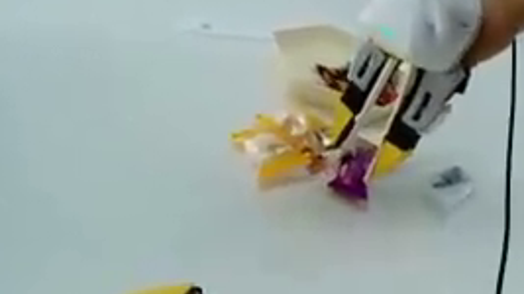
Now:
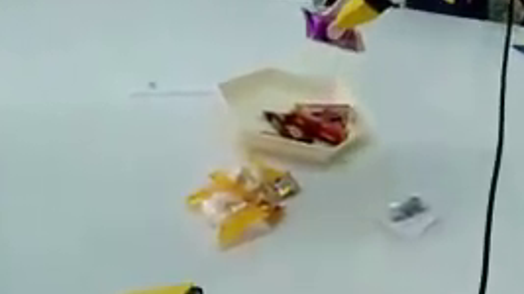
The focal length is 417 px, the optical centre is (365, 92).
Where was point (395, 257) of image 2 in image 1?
[431, 223]
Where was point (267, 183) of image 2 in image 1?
[313, 131]
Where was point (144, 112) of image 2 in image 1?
[195, 51]
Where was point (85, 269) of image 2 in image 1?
[115, 193]
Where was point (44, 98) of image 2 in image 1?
[94, 27]
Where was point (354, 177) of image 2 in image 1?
hidden
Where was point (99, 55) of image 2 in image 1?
out of view
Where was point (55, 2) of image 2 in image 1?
out of view
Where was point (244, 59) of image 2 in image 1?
[299, 14]
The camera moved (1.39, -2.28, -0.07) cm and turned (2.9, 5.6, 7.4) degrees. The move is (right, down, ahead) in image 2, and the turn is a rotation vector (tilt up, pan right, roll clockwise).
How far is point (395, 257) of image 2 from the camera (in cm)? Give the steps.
Same point in image 1: (431, 223)
Lens distortion: too large to triangulate
Depth by eye ~ 38.3 cm
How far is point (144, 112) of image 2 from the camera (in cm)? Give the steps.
Same point in image 1: (195, 51)
Lens distortion: too large to triangulate
Depth by eye ~ 48.8 cm
